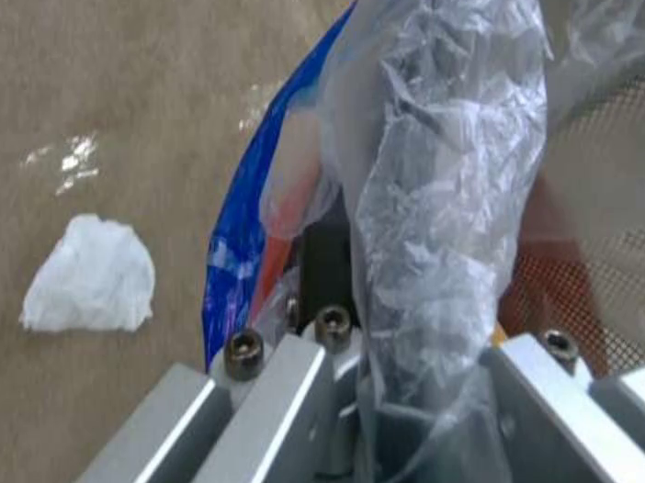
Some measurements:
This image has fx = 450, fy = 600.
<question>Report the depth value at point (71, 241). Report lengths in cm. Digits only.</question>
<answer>41.6</answer>
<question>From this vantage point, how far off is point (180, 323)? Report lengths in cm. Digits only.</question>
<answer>47.0</answer>
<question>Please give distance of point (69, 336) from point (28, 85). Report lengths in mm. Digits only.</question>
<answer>210</answer>
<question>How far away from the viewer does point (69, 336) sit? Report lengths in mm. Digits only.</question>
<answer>424</answer>
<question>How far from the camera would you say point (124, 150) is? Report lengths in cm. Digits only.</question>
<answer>49.7</answer>
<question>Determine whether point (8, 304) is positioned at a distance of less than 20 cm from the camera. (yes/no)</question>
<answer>No.</answer>
